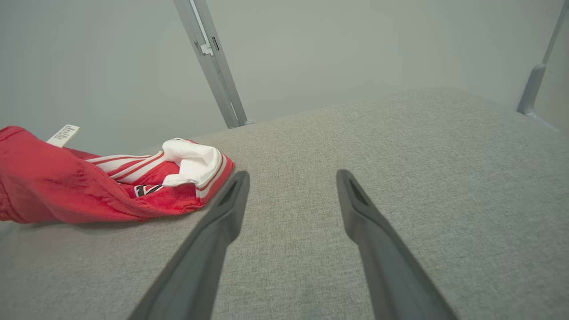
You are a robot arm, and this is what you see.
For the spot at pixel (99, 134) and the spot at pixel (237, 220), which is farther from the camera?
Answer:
the spot at pixel (99, 134)
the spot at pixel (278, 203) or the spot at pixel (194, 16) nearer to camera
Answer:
the spot at pixel (278, 203)
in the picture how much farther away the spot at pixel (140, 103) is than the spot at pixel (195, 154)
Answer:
41.1cm
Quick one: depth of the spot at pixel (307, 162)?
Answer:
27.0cm
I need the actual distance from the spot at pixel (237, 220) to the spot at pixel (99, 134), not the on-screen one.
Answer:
89.5cm
